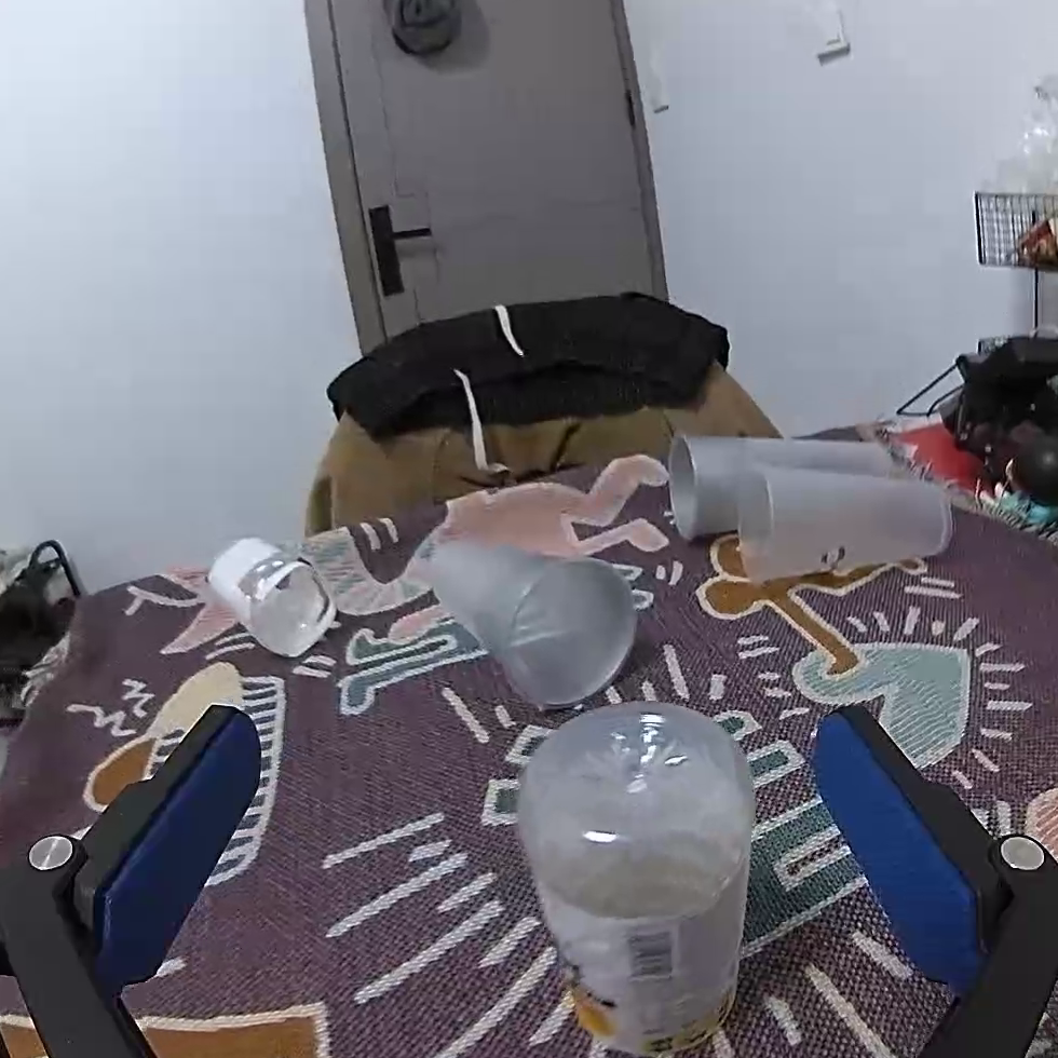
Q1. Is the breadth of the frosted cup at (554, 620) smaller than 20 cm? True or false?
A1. true

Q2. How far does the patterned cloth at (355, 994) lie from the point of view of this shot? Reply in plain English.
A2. The patterned cloth at (355, 994) has a depth from the camera of 20.9 cm.

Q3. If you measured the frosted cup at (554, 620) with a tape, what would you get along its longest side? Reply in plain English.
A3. In the real world, the longest dimension of the frosted cup at (554, 620) is about 10.6 cm.

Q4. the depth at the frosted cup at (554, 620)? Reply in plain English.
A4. The frosted cup at (554, 620) appears at a camera distance of 35.2 cm.

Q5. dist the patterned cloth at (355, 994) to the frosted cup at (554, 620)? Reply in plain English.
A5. The patterned cloth at (355, 994) and the frosted cup at (554, 620) sit about 21.4 cm from each other.

